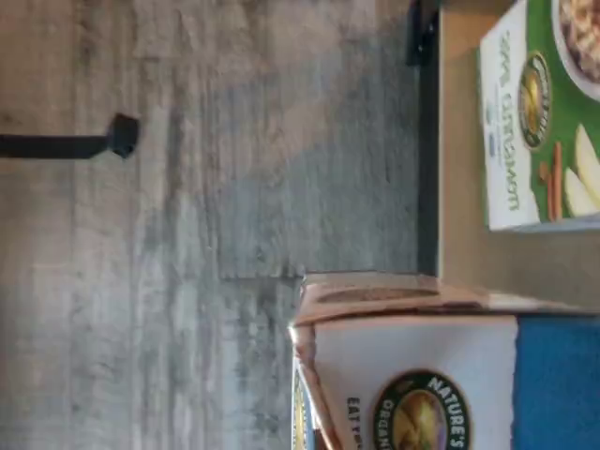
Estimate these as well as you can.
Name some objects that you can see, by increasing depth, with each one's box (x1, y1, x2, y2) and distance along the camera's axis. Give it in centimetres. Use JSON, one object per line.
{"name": "green oatmeal box", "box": [478, 0, 600, 232], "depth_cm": 28.8}
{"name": "black metal leg", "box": [407, 0, 439, 66], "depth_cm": 41.4}
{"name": "black metal leg", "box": [0, 113, 140, 159], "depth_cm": 45.8}

